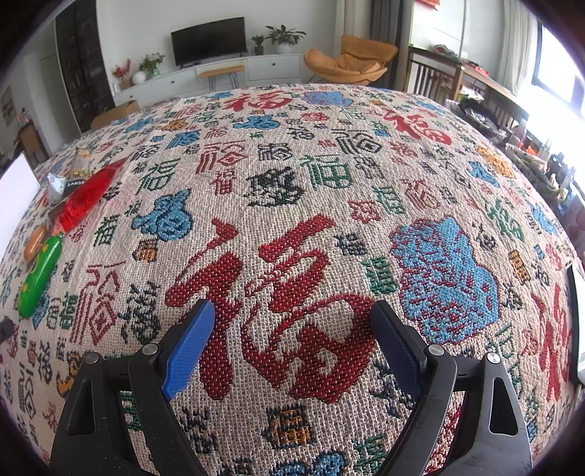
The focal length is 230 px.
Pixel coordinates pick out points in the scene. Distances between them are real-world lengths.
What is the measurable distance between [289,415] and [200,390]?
1.78 inches

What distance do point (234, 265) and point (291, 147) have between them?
0.484 feet

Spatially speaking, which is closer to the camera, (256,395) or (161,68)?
(256,395)

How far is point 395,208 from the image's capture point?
167 mm

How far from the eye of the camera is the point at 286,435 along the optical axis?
76 millimetres

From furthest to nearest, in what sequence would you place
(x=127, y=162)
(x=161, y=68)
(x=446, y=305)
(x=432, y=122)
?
1. (x=161, y=68)
2. (x=432, y=122)
3. (x=127, y=162)
4. (x=446, y=305)

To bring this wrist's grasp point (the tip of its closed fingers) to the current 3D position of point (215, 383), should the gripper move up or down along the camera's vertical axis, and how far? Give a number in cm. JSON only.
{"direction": "down", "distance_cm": 3.3}

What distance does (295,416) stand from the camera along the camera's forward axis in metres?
0.083

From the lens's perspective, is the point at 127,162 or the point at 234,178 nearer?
the point at 234,178

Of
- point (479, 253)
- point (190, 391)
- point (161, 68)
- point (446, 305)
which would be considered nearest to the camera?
point (190, 391)

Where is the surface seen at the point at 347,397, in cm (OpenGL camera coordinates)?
(2.8, -7.5, -8.8)

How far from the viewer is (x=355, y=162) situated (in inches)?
7.84

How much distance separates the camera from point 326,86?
404mm

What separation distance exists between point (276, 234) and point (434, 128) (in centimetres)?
34.4

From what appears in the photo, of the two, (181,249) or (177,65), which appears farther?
(177,65)

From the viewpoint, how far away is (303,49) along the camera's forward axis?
6.179 feet

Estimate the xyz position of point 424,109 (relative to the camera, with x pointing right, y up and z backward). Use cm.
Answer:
(28.8, 28.4, -35.8)

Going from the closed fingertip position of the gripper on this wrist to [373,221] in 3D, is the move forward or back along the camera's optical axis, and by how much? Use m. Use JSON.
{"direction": "forward", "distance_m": 0.026}

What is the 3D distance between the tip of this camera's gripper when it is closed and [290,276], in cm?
1.7

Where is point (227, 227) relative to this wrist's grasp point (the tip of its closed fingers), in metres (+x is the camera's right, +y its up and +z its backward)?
(-0.045, 0.047, -0.026)

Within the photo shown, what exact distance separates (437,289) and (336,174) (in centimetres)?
12.5

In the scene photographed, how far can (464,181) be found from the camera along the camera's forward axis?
19.7 cm

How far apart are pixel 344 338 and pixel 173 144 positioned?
28.5 centimetres

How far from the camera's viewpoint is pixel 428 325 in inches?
4.25

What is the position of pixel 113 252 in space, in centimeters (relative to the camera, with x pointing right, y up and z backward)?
(-14.1, -0.8, -14.1)

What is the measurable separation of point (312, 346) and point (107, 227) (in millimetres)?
199

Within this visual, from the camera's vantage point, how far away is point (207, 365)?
9.8 centimetres
